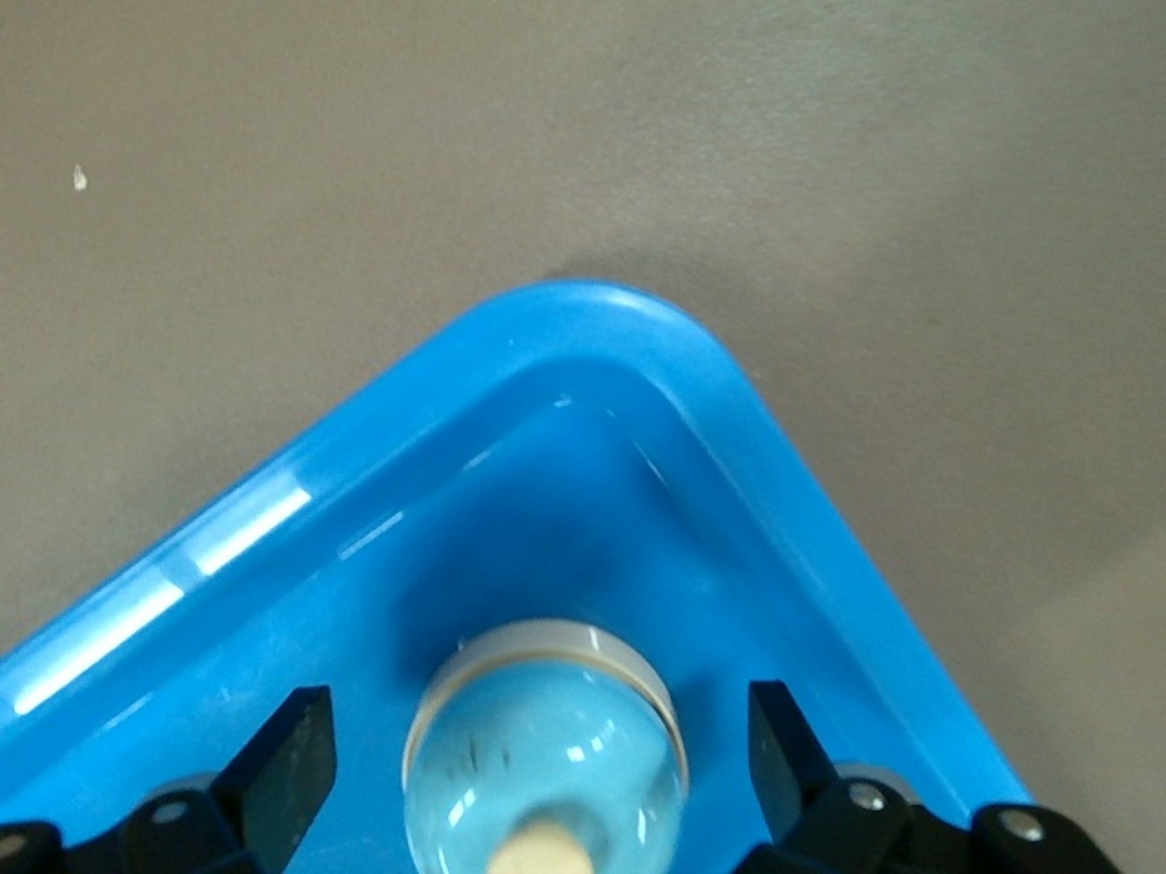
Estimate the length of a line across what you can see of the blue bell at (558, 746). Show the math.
Physical size ≈ 5.8 cm
Edges: (405, 746), (684, 746)
Size in pixels = 684 − 405 = 279 px
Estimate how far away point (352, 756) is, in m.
0.164
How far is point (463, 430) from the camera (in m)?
0.136
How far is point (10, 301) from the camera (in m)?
0.151
